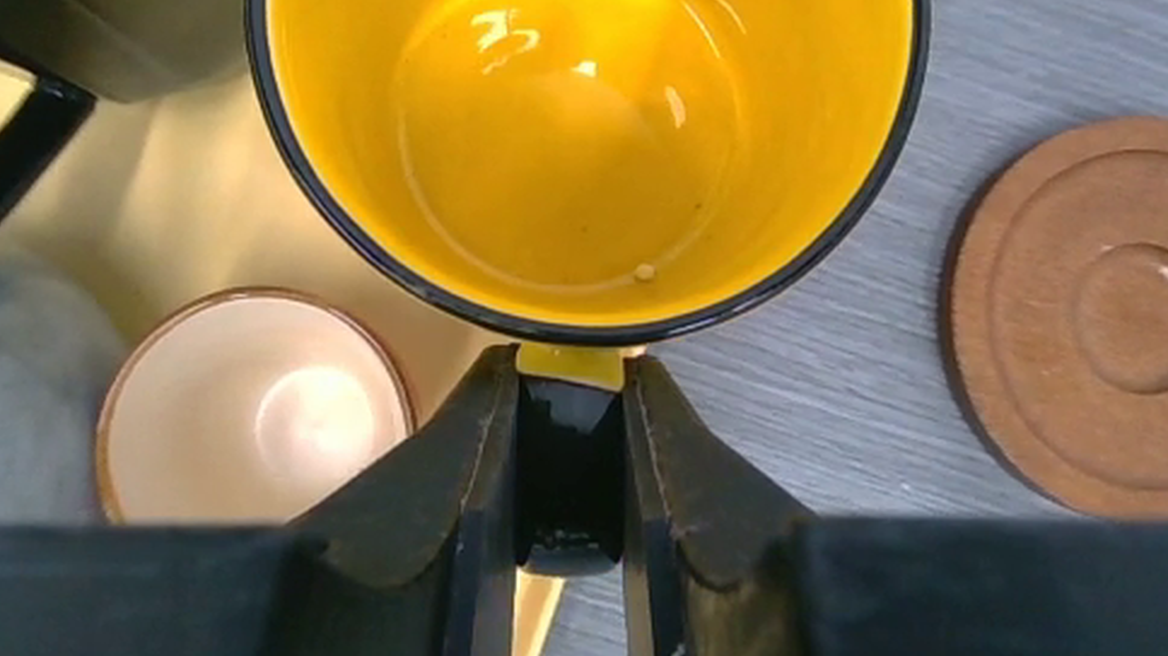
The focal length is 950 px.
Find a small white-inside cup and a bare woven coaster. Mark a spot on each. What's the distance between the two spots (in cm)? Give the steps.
Small white-inside cup: at (257, 401), depth ≈ 23.2 cm
Bare woven coaster: at (1147, 317), depth ≈ 25.4 cm
Offset across the image ≈ 23.3 cm
Depth offset = 25.4 - 23.2 = 2.2 cm
Total distance = √(offset across the image² + depth offset²) = √(23.3² + 2.2²) = 23.4 cm
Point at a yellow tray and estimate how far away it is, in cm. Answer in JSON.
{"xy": [172, 203], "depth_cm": 24.6}
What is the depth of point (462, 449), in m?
0.099
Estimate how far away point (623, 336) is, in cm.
11.8
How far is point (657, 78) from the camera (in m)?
0.166
